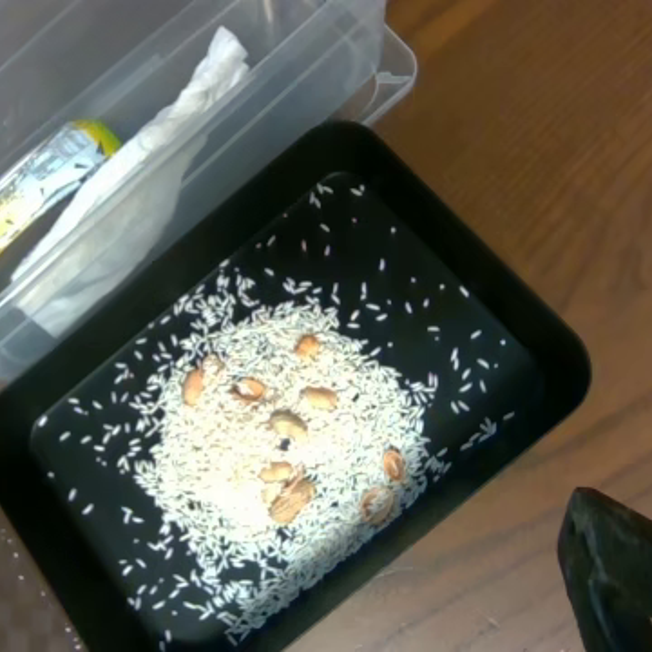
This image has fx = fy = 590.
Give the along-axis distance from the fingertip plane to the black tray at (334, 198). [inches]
10 inches
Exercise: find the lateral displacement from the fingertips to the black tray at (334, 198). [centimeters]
right: 4 centimeters
